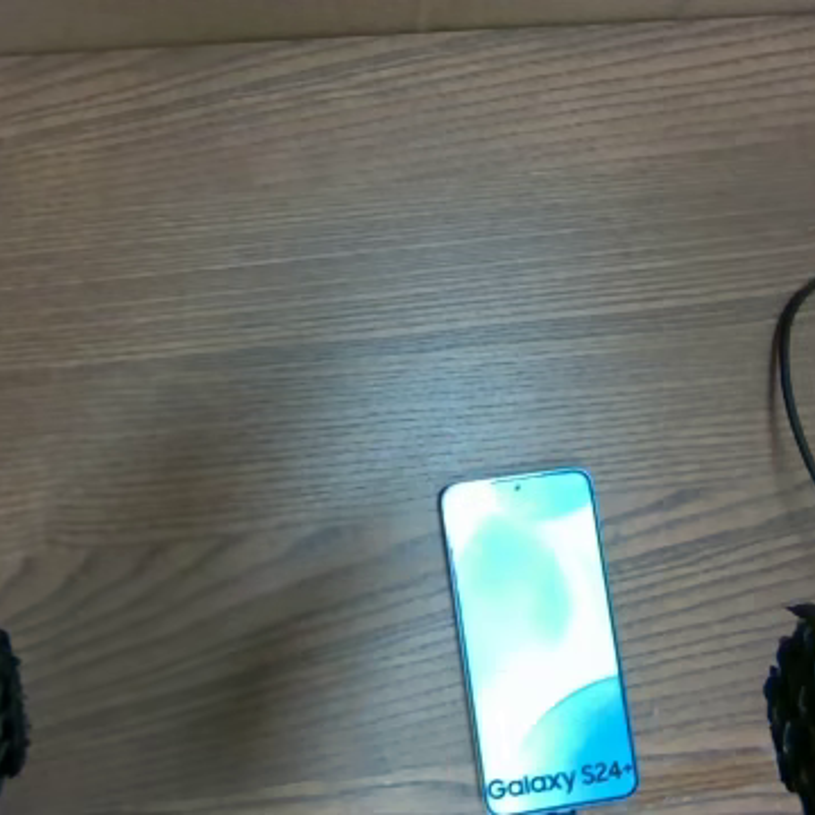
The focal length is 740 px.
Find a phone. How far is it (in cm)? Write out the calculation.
Pixel: (521, 519)
Opposite edges: (463, 653), (613, 631)
Size in the image = sqrt((613 - 463)**2 + (653 - 631)**2) = 152 px
True size ~ 7.3 cm
Distance from the camera = focal length * true size / size in the image = 740 * 7.3 / 152 = 35.5 cm
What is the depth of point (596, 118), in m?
0.39
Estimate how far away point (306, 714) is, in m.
0.35
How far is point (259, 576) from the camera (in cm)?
35.5
